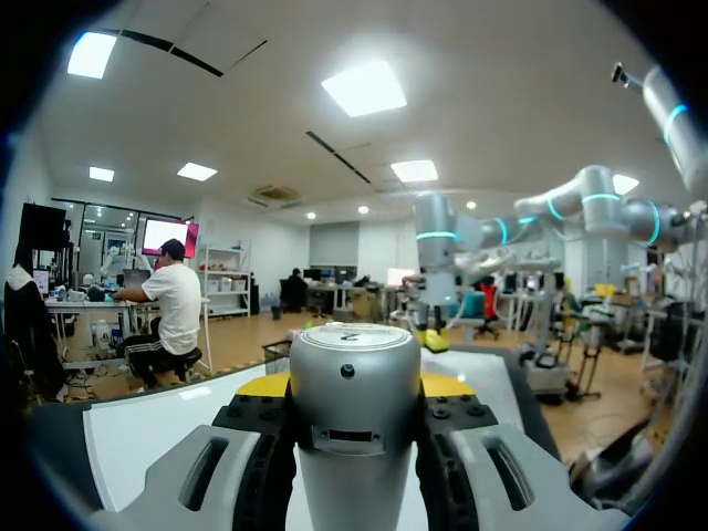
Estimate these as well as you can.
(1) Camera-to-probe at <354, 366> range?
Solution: approximately 0.07 m
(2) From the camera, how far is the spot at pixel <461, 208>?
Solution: approximately 4.39 m
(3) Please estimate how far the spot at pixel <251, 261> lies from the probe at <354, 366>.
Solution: approximately 5.62 m
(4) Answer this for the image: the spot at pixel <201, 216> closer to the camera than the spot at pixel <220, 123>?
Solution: nope
